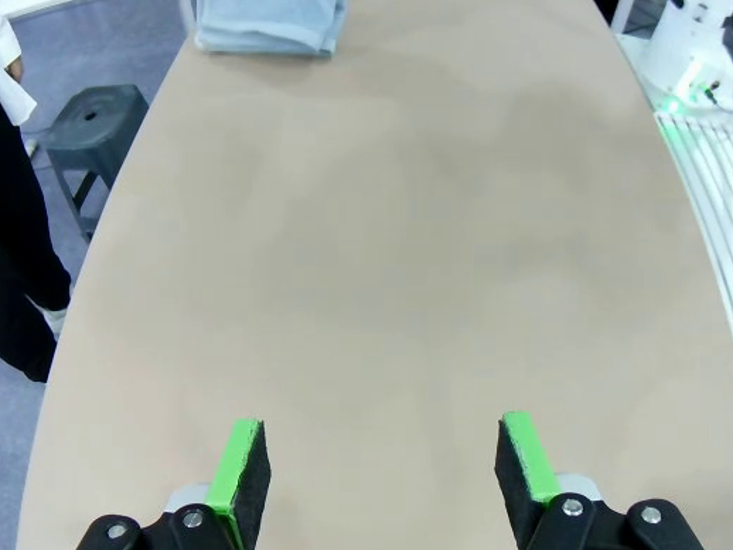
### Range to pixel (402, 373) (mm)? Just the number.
373

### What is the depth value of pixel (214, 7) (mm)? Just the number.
549

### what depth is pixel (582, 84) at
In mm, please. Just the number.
560

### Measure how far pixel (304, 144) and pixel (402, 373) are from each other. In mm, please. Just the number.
257

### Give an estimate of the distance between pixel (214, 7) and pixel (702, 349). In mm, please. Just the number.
640

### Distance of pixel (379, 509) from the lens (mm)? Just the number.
321

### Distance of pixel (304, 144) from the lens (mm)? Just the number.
502

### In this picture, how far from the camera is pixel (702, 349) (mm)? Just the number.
376

